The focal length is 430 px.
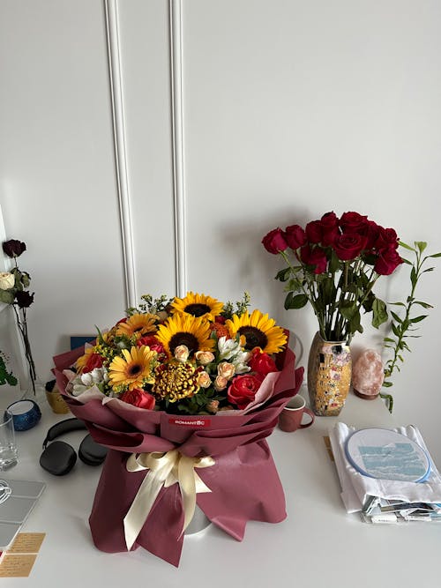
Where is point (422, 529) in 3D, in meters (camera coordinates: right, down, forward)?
(0.37, 0.43, 0.78)

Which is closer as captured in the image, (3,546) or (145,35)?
(3,546)

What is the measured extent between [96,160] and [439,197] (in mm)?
853

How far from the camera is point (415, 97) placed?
0.97 metres

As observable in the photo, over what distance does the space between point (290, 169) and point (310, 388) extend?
548mm

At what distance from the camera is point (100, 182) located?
1072 millimetres

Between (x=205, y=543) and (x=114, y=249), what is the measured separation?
0.72 meters

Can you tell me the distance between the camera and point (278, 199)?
1073mm

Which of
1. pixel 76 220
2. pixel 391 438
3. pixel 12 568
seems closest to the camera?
pixel 12 568

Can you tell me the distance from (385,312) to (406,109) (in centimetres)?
48

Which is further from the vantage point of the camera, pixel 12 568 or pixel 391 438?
pixel 391 438

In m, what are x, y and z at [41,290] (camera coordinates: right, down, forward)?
(-0.49, -0.01, 1.18)

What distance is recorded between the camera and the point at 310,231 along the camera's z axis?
98 cm

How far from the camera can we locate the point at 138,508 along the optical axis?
0.70 metres

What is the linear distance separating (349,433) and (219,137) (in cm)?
75

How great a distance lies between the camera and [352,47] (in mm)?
942

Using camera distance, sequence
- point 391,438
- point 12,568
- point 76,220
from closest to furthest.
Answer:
point 12,568 → point 391,438 → point 76,220

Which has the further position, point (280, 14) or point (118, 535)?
point (280, 14)

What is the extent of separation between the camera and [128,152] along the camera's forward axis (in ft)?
3.43

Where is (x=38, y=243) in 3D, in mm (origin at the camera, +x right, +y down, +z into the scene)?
(-485, -134, 1135)

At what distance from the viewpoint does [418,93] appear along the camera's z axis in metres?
0.97

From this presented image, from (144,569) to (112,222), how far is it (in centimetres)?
77

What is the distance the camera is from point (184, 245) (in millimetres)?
1117
